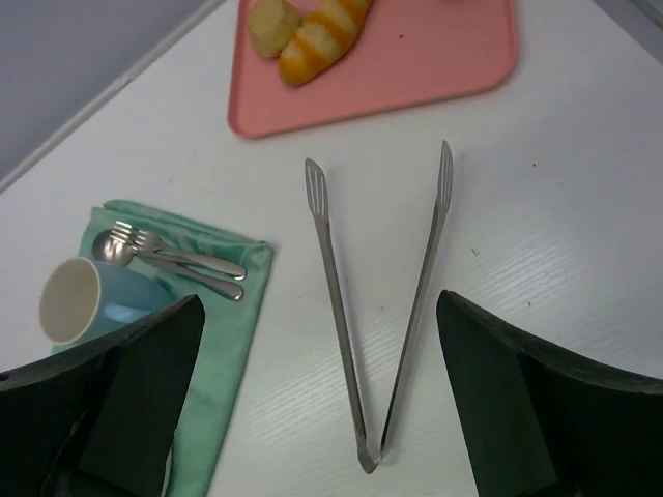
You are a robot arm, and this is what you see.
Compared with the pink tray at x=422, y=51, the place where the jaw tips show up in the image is lower.
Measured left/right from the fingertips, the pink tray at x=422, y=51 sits 9.3 centimeters to the right.
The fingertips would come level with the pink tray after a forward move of 32.2 centimeters.
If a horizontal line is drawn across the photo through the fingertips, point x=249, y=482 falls below it.
